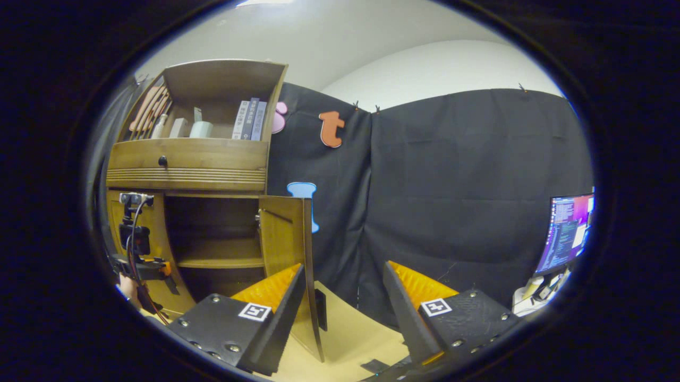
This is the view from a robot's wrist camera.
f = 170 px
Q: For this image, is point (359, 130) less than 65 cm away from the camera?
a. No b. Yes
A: a. No
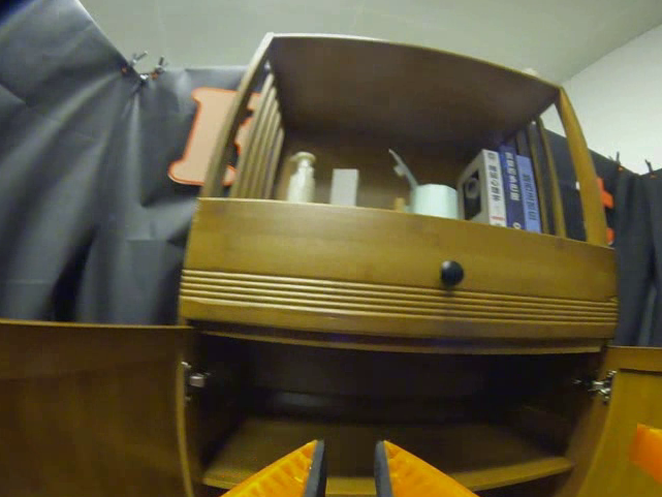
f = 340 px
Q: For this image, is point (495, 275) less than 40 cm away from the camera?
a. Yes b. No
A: a. Yes
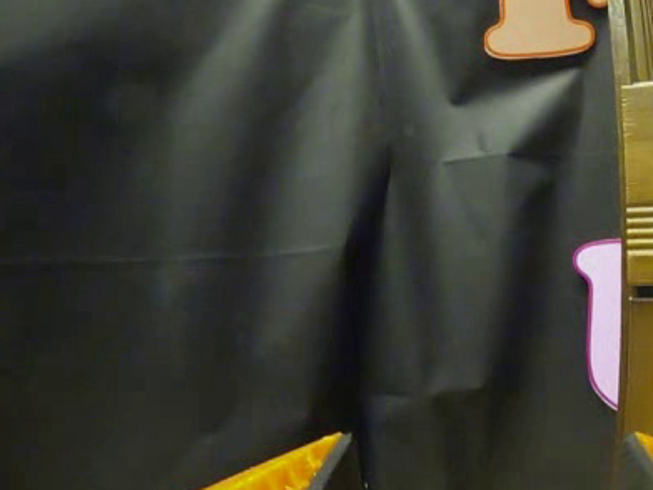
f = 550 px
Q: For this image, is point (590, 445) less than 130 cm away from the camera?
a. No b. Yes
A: b. Yes
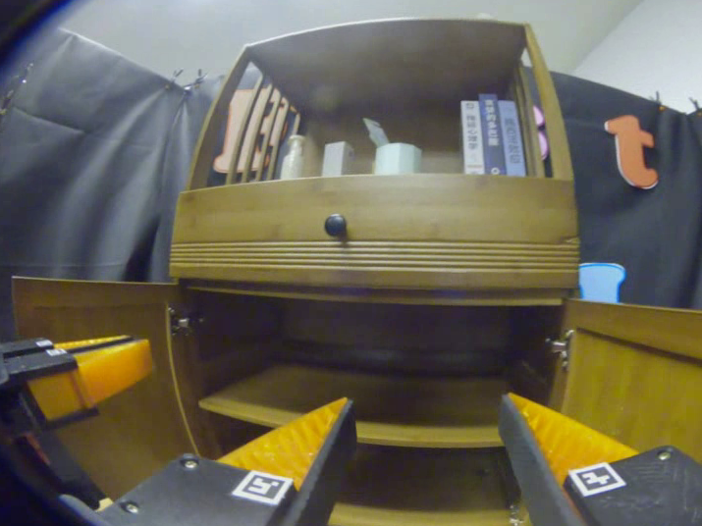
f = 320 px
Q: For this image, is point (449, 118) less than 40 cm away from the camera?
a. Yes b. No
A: b. No
